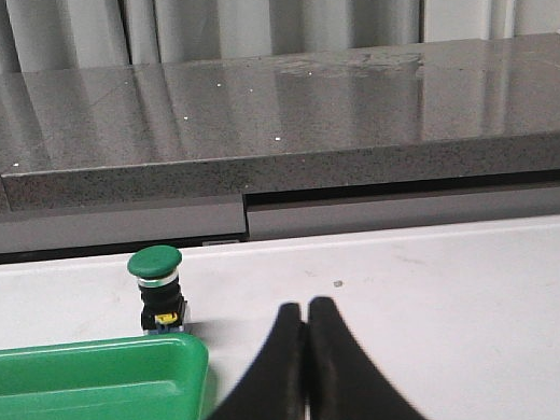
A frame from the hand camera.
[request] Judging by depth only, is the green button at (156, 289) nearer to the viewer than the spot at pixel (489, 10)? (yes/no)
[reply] Yes.
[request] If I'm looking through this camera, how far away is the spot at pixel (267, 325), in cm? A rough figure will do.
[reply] Around 44 centimetres.
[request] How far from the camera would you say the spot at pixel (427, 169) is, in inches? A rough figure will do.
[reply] Estimated at 21 inches.
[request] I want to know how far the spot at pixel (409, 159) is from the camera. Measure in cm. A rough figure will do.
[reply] Roughly 52 centimetres from the viewpoint.
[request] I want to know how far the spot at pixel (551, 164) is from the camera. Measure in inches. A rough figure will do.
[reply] Roughly 21 inches.
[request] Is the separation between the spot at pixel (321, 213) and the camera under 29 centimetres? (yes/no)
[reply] No.
